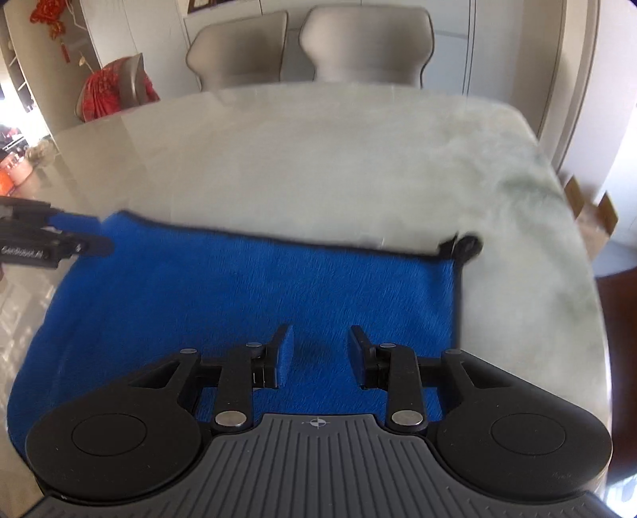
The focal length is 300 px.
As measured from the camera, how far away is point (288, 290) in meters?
0.208

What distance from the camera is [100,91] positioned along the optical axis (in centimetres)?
88.1

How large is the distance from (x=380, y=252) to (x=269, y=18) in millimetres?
1085

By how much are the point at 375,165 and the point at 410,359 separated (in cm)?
25.1

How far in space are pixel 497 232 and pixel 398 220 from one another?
0.091 meters

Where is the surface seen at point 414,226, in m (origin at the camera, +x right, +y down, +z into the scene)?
(0.080, -0.031, 0.240)

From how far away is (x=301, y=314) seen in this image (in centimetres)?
19.5

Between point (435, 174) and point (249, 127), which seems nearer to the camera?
point (435, 174)

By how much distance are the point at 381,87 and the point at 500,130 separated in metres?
0.218

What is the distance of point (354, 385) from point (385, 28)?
105.3 cm

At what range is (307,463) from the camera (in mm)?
46

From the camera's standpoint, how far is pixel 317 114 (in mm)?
390

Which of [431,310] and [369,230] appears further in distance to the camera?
[369,230]

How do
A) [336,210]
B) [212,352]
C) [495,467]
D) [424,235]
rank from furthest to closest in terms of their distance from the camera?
[336,210] > [424,235] > [212,352] > [495,467]

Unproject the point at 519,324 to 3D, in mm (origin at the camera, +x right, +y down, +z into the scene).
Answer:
(142, 43, 175)

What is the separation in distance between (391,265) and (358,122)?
9.43 inches

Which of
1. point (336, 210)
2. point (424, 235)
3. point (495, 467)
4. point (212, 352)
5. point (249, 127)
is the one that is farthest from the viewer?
point (249, 127)

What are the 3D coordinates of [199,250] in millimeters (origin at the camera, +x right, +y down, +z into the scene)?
(-103, -11, 242)

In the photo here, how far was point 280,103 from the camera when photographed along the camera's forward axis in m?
0.432

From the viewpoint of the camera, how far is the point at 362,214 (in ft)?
0.834

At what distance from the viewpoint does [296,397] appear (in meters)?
0.161

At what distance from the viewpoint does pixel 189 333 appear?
193 millimetres
